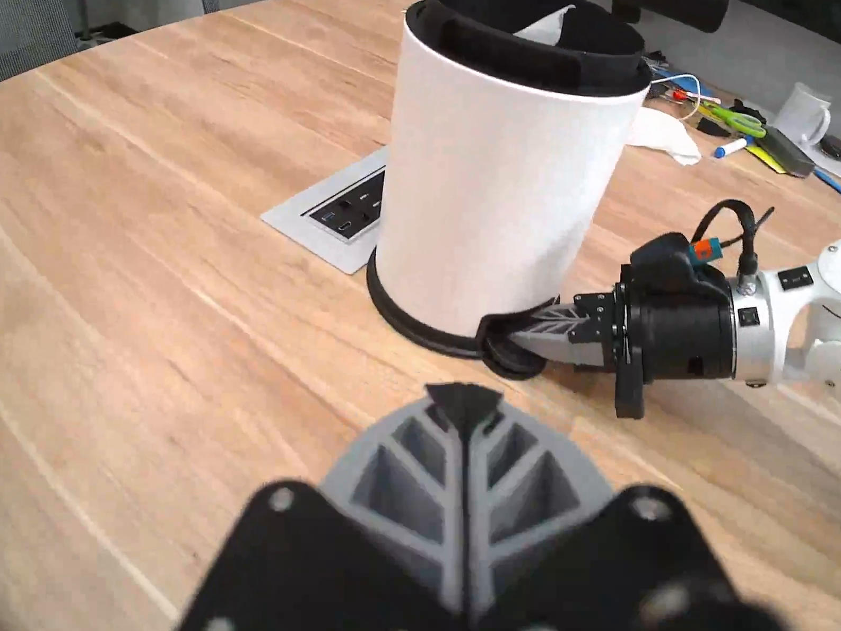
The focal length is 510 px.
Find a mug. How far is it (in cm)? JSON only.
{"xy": [803, 118], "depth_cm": 93.0}
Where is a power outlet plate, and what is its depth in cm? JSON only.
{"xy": [331, 216], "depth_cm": 52.2}
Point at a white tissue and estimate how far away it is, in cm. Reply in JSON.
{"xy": [657, 129], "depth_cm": 78.8}
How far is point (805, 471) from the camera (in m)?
0.40
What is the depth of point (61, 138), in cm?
53.1
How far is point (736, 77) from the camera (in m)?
1.08
